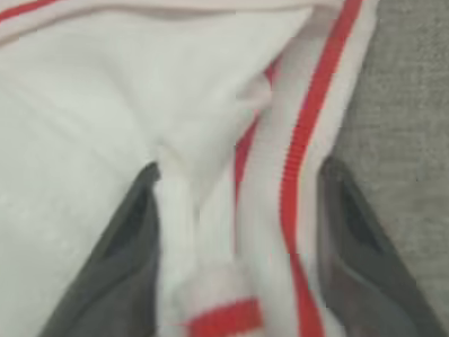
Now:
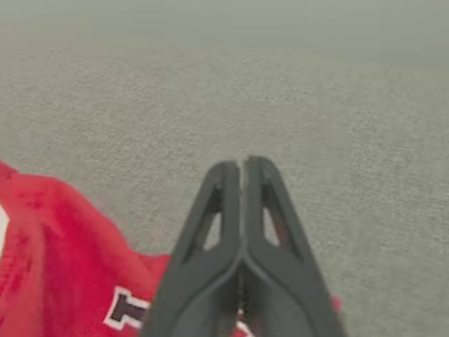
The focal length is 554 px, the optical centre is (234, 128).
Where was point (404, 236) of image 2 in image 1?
out of view
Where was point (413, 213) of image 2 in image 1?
out of view
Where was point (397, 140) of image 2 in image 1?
out of view
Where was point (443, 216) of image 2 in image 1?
out of view
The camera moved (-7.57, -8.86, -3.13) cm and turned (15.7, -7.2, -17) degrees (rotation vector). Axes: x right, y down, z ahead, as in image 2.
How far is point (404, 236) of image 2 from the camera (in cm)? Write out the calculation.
Same point in image 1: out of view, so can't triangulate
Depth by eye ≈ 23.7 cm
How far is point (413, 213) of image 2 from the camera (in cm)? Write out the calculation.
Same point in image 1: out of view, so can't triangulate
Depth by eye ≈ 24.7 cm
